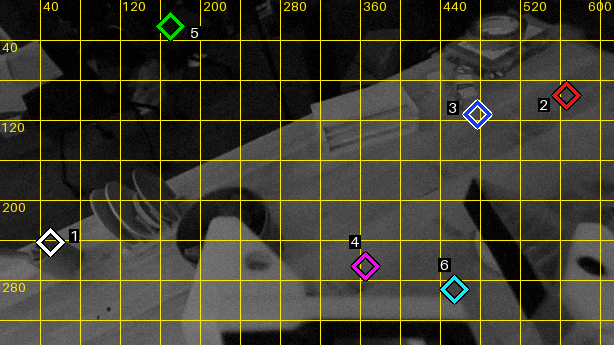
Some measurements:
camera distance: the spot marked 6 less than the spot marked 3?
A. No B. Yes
B.
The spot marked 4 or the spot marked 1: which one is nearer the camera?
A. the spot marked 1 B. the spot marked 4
B.
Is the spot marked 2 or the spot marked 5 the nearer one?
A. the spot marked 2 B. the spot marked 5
A.
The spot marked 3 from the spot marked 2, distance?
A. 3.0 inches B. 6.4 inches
B.
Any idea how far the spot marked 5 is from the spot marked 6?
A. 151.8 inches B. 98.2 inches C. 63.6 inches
B.
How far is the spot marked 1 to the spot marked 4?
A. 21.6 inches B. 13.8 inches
A.
